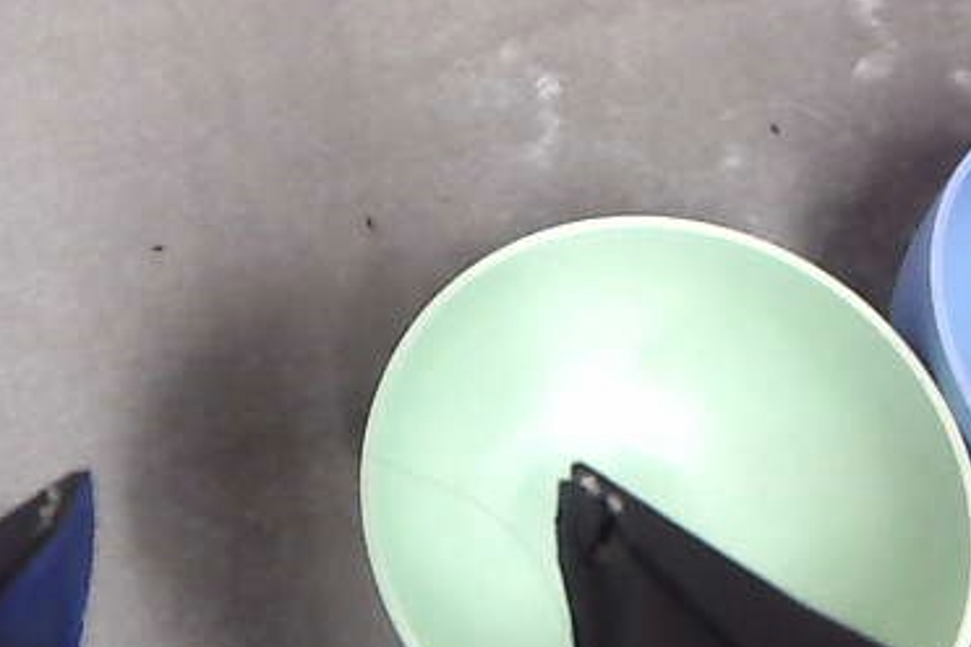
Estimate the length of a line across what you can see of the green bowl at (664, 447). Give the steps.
Actual span ≈ 15.2 cm
Edge pixels: (383, 607), (926, 377)
Span in pixels = √((926 − 383)² + (607 − 377)²) = 590 px
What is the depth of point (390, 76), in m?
0.439
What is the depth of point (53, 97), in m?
0.441
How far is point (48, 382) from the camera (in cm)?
39.4
